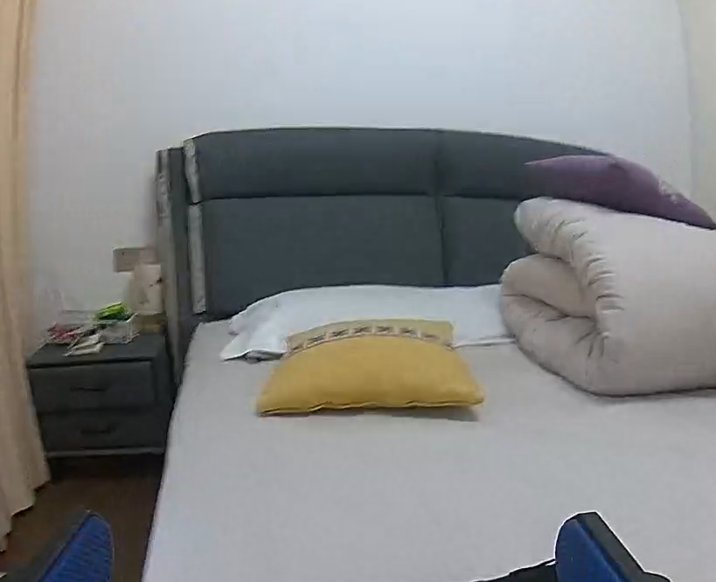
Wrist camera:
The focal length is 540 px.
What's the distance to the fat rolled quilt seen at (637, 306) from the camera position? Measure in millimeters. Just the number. 1071
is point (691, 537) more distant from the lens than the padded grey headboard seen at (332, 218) No.
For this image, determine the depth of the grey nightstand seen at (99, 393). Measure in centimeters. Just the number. 173.9
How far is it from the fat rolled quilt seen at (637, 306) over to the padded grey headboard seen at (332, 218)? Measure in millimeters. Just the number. 1297
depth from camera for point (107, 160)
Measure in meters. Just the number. 2.019
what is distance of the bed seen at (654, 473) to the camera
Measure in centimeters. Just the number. 64.3
